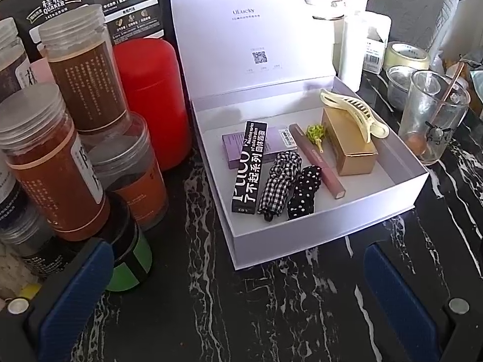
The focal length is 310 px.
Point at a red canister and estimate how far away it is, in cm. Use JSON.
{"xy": [147, 63], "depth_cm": 30.4}
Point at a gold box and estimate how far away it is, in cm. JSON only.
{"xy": [357, 155], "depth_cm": 33.6}
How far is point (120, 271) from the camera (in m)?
0.243
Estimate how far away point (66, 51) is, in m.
0.203
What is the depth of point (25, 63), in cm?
19.2
